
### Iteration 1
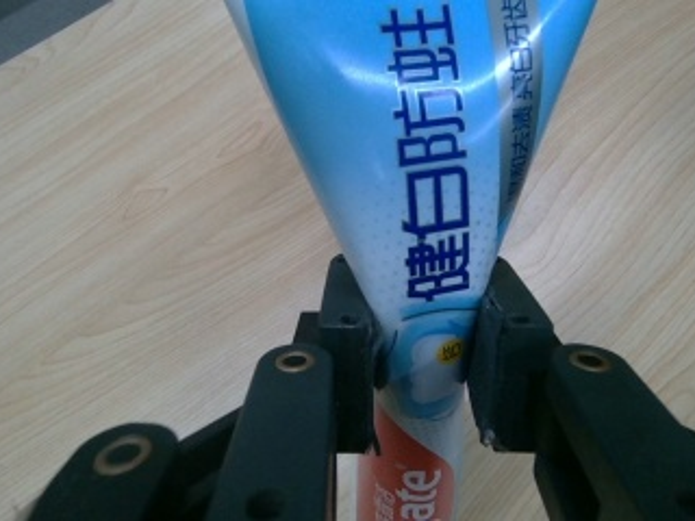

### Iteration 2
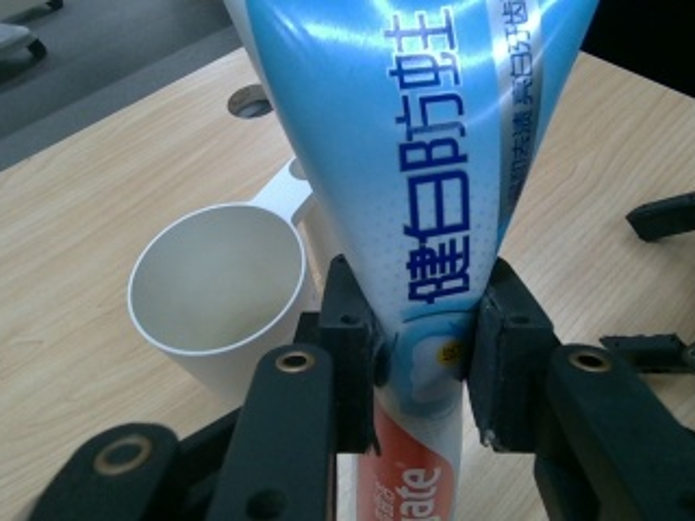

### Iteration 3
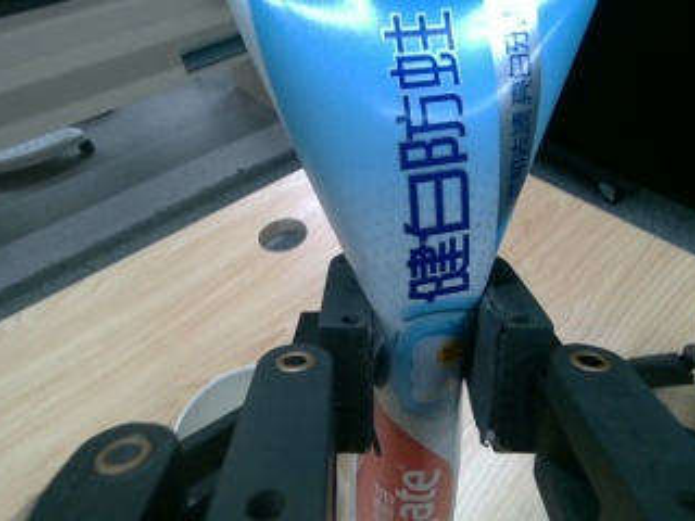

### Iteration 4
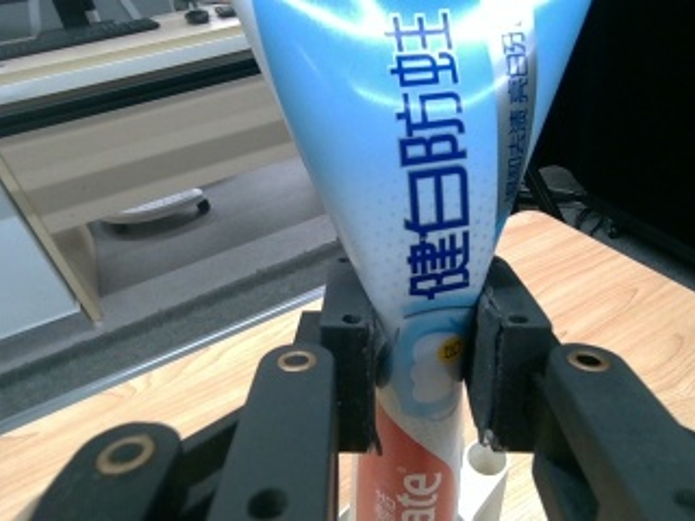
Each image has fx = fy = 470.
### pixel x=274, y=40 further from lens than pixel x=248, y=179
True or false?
False.

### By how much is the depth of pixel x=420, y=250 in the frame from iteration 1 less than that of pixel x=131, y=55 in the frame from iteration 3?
1315 mm.

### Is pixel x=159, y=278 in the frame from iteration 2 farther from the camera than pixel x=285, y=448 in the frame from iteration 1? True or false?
True.

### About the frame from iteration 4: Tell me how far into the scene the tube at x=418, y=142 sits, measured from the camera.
About 70 mm.

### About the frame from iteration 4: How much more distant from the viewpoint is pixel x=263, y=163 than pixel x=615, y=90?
About 267 mm.

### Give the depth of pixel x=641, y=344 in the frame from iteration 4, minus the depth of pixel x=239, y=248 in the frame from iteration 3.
-77 mm.

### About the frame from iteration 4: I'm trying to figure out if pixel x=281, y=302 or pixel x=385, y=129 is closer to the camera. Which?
Pixel x=385, y=129.

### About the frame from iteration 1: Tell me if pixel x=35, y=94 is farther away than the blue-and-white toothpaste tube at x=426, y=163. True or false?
True.

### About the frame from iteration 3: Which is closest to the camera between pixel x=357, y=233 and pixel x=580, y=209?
Pixel x=357, y=233.

